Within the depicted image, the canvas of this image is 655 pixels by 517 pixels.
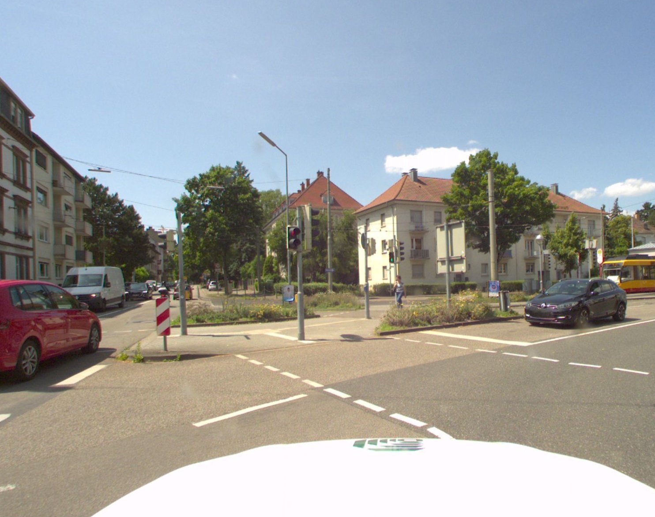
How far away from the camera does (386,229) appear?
47010 millimetres

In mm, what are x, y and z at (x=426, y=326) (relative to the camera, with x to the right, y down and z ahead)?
(2980, 1982, 12301)

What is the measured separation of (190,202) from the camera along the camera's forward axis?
44.1m

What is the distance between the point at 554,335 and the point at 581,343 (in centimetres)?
128

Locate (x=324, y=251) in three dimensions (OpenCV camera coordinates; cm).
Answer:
(5, -65, 4172)

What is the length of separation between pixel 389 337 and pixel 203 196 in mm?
36523

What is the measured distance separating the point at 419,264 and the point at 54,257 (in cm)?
3283

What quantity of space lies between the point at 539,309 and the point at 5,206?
3139cm

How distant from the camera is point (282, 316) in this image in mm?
16077

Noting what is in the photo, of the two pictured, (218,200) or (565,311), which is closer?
(565,311)

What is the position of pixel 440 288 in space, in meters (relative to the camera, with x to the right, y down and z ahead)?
(11.53, 2.95, 41.48)

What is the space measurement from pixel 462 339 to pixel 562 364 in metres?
3.40

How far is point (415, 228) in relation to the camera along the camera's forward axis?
150ft

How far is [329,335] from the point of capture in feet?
37.6

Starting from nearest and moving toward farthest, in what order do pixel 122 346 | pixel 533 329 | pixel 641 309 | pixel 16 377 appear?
pixel 16 377 < pixel 122 346 < pixel 533 329 < pixel 641 309

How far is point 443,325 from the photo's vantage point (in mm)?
12616

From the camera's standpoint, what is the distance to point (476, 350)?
8.44m

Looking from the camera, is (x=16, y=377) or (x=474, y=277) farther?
(x=474, y=277)

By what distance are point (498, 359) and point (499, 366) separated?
2.07ft

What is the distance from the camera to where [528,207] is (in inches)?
1233

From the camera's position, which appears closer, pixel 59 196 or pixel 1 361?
pixel 1 361

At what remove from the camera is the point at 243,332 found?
12.6 m

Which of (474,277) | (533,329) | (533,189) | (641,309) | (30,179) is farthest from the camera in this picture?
(474,277)
